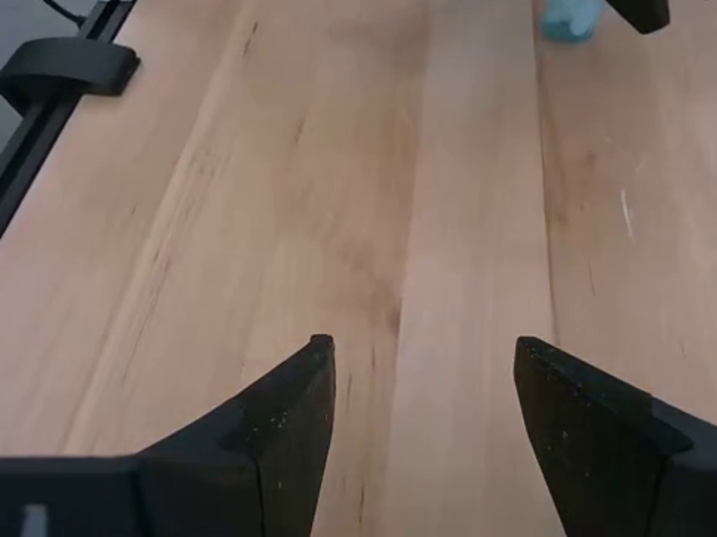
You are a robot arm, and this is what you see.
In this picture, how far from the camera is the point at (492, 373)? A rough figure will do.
Close to 0.14 meters.
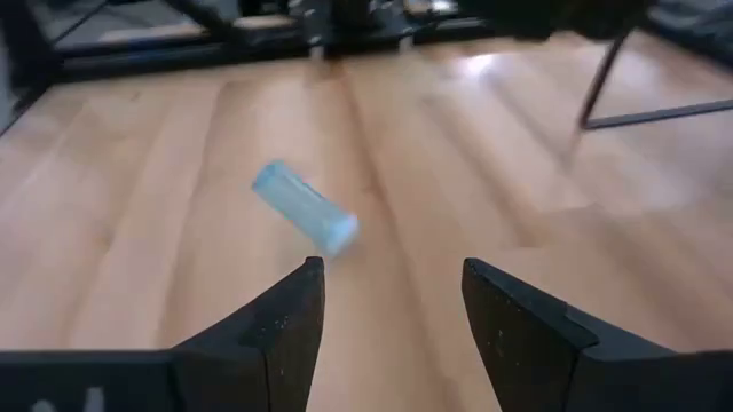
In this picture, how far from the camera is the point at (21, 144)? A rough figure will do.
Close to 0.33 meters.
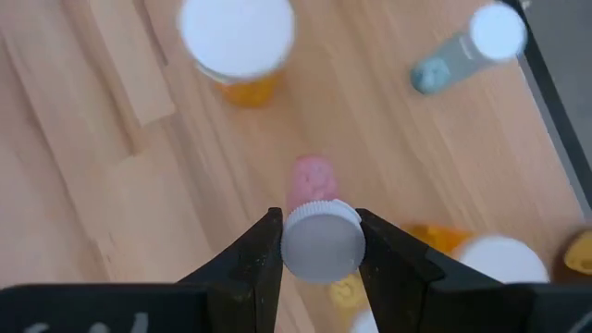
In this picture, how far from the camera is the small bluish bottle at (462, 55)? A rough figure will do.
Close to 0.14 meters.
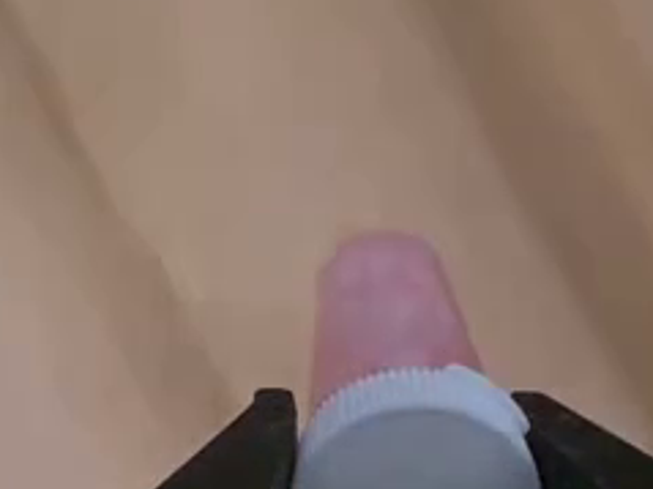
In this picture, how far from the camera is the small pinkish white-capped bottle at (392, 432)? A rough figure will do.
Close to 0.08 meters.
